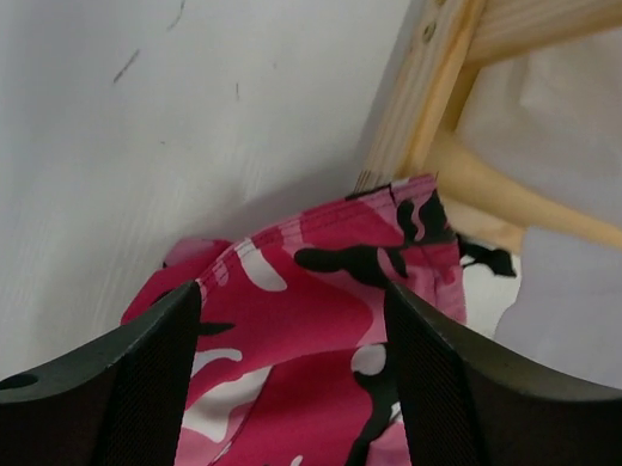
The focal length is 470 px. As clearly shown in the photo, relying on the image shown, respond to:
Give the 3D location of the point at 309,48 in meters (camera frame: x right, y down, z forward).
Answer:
(-0.001, -0.115, 0.292)

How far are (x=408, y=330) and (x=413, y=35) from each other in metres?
0.24

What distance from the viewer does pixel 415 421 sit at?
0.11 metres

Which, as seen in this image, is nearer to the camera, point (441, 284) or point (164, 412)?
point (164, 412)

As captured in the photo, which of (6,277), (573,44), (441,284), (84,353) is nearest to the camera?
(84,353)

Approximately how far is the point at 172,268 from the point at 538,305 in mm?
186

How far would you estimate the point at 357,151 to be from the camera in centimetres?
31.4

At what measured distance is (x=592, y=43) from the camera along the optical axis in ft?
0.73

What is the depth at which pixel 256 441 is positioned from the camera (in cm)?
28.7

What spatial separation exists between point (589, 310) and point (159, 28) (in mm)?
256

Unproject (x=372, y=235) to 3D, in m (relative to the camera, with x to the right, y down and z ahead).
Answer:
(0.035, 0.002, 0.269)

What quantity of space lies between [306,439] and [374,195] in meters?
0.16

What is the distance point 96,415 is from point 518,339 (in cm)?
17.8

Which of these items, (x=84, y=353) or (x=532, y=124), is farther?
(x=532, y=124)

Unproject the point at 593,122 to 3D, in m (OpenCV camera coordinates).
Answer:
(0.137, -0.054, 0.227)

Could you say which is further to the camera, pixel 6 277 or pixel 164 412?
pixel 6 277

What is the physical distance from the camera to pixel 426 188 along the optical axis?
256 mm

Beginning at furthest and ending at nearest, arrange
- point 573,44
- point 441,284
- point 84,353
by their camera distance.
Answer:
point 441,284
point 573,44
point 84,353

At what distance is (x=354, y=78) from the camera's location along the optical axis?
30.4 centimetres

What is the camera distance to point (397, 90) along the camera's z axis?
0.30 m

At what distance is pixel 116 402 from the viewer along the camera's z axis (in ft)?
0.26

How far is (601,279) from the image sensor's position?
17.7 cm

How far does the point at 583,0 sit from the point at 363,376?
24.2 cm
